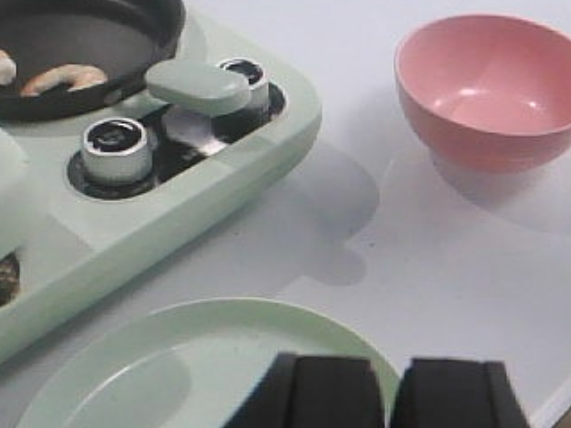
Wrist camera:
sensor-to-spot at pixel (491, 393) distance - 10 cm
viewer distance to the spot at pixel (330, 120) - 60 cm
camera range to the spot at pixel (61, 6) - 60 cm
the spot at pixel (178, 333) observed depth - 45 cm
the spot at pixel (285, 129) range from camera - 50 cm
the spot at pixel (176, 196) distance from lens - 46 cm
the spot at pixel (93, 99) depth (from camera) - 50 cm
